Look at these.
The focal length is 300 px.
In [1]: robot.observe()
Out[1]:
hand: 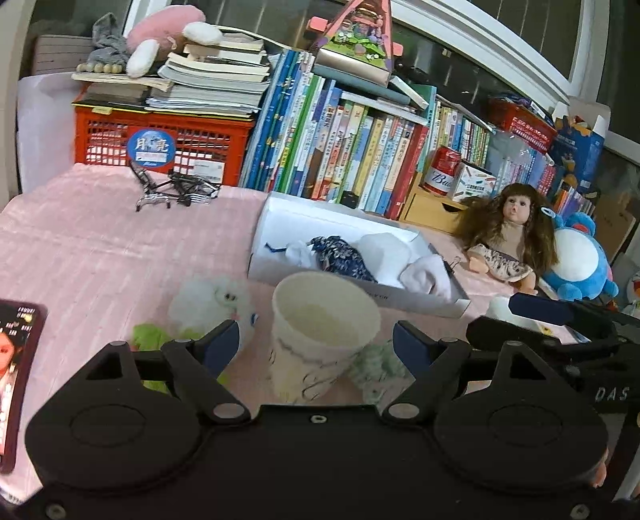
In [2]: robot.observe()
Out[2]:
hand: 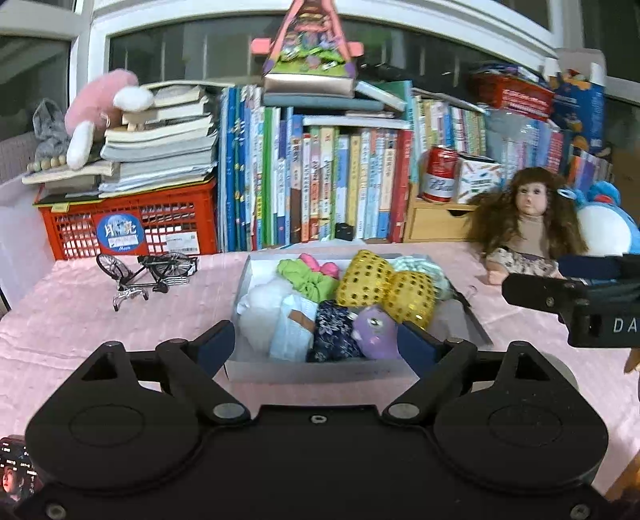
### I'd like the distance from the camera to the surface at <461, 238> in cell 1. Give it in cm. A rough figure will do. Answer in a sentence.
It's roughly 70 centimetres from the lens.

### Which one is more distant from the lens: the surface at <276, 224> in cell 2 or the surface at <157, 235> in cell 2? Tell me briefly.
The surface at <276, 224> in cell 2, by depth.

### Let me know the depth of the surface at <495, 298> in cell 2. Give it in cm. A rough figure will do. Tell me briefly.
43 centimetres, roughly.

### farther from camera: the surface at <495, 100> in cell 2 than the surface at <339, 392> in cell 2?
Yes.

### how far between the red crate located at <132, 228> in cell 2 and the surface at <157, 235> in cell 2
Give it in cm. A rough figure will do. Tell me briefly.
Estimated: 5 centimetres.

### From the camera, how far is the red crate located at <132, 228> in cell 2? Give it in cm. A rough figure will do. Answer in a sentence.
I'd say 46 centimetres.

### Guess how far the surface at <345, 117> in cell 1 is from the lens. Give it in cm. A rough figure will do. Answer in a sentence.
It's roughly 57 centimetres from the lens.

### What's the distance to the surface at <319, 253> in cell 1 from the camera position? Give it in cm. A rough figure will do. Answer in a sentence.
The depth is 40 centimetres.

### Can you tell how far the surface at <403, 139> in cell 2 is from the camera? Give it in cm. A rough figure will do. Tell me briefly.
Around 52 centimetres.

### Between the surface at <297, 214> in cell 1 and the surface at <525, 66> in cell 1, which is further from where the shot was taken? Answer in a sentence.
The surface at <525, 66> in cell 1 is deeper.

